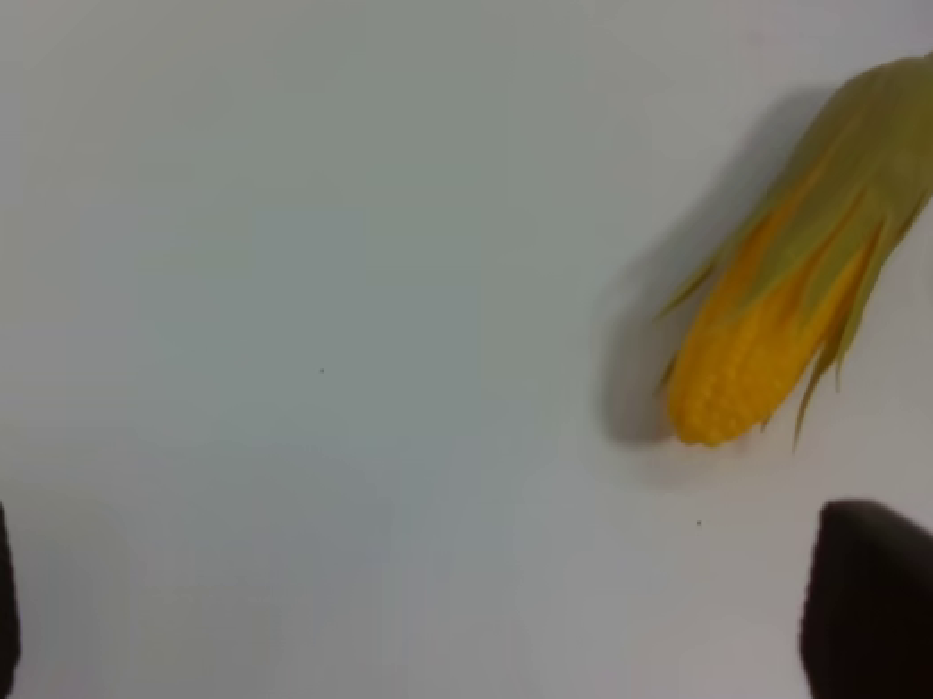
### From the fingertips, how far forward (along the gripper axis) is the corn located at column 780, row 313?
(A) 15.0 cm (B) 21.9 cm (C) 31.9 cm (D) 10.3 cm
(B)

